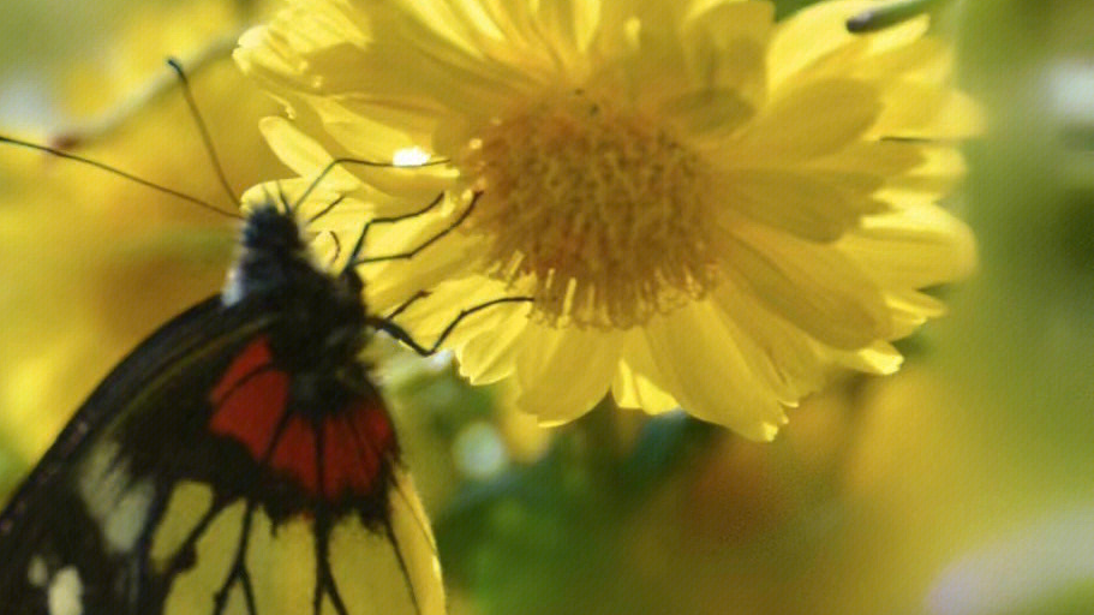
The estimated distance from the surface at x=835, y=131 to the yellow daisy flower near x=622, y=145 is 0.016m.
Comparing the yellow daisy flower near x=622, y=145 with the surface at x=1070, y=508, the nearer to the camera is the yellow daisy flower near x=622, y=145.
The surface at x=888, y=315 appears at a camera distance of 0.134m.
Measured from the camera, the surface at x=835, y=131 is 0.127m away.
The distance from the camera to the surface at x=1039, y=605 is 0.209m.
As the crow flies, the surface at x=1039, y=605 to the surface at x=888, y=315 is 0.081m.
